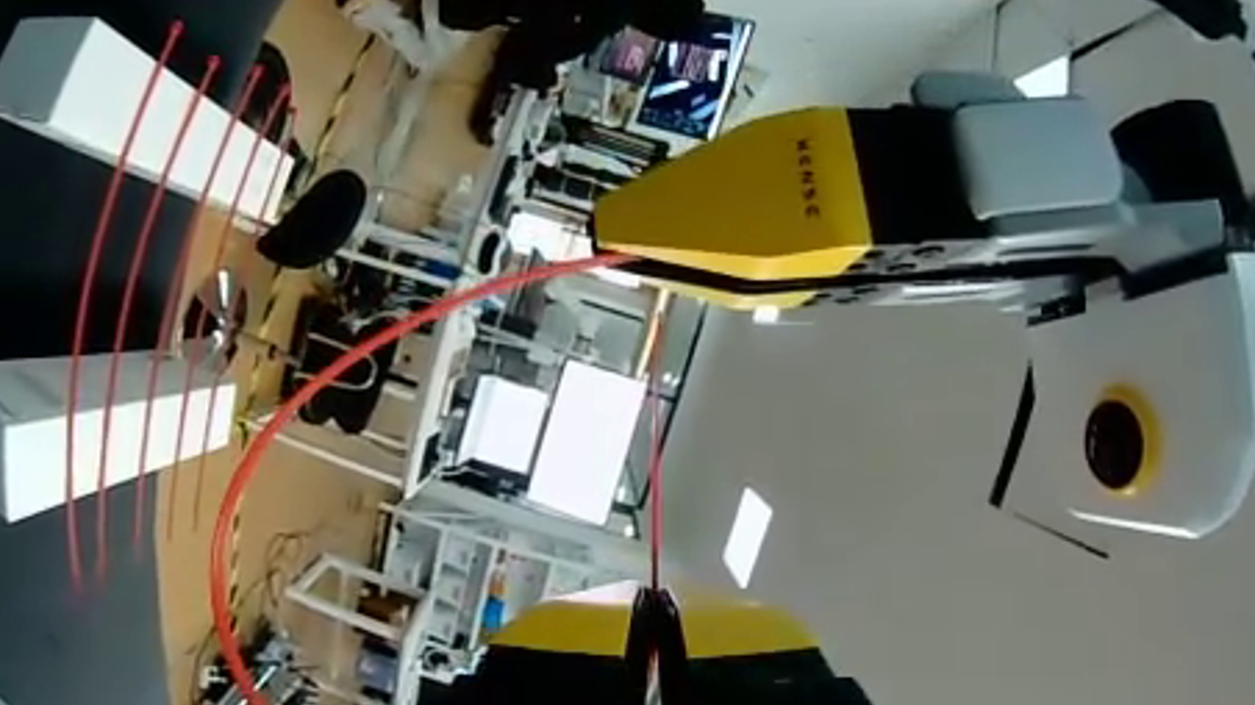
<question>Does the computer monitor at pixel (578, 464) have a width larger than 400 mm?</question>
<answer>Nope</answer>
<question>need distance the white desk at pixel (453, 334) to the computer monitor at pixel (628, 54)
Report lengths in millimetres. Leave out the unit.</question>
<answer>1414</answer>
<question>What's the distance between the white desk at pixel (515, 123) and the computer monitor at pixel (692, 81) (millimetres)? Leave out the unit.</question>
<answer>884</answer>
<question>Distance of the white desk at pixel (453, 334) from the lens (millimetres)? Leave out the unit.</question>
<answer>1963</answer>
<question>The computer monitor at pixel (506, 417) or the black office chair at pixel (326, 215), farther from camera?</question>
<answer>computer monitor</answer>
